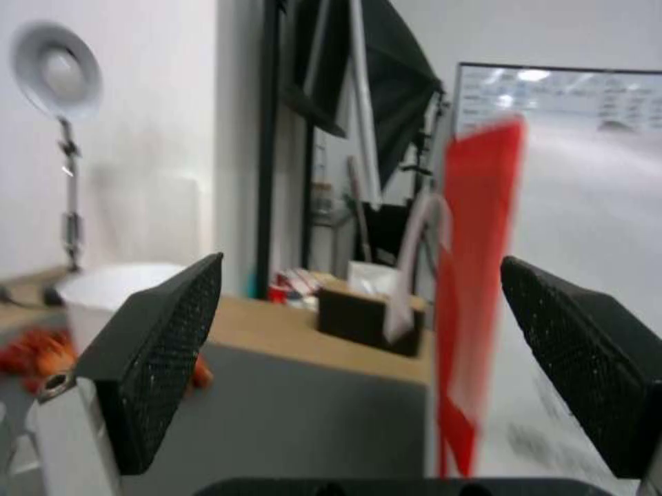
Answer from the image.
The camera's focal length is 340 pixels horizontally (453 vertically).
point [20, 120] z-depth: 0.94 m
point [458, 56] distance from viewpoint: 2.45 m
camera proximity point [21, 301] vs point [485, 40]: point [21, 301]
